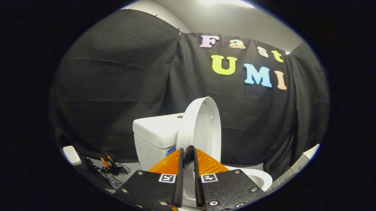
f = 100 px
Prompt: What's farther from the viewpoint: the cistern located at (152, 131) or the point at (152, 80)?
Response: It would be the point at (152, 80).

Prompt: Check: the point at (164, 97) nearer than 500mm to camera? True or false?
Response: False

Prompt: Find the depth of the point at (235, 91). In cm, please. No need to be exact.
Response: Its depth is about 90cm.

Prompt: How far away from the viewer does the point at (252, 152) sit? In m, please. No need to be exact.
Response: 0.86m or so.

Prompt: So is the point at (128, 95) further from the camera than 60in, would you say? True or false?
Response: False

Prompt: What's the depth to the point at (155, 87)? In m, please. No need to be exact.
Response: It's about 0.92m away.

